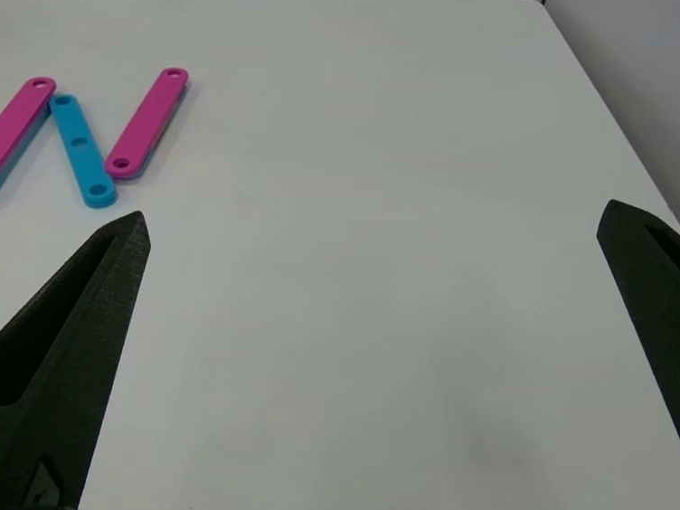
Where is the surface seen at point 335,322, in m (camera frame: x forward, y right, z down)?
(0.288, -0.002, 0.033)

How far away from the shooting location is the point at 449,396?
0.265m

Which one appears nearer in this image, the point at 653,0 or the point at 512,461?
the point at 512,461

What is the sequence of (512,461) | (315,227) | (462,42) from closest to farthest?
(512,461), (315,227), (462,42)

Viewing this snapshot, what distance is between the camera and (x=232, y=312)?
0.930ft

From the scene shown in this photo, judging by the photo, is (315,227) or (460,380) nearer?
(460,380)

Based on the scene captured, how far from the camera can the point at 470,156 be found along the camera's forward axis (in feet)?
1.347

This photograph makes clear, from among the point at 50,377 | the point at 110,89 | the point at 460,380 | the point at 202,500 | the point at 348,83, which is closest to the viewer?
the point at 50,377

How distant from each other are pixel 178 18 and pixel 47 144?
0.702ft

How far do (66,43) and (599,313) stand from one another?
43.0 centimetres

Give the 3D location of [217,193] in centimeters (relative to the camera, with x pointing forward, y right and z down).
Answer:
(34.7, -7.3, -3.7)

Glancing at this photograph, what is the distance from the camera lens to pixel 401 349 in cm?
28.1

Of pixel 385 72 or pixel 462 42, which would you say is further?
pixel 462 42

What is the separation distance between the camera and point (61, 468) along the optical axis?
84 mm

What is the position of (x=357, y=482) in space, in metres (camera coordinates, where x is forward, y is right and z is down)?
(0.232, 0.007, 0.089)

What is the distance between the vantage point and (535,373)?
280mm

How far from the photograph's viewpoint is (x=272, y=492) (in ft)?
0.736

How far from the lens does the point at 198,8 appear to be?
53.9 centimetres

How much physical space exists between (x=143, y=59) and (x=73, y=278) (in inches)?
15.79

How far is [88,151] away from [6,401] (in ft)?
0.970

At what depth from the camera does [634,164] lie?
1.411 feet

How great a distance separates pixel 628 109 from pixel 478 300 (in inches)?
12.18

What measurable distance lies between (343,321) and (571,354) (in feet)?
0.373
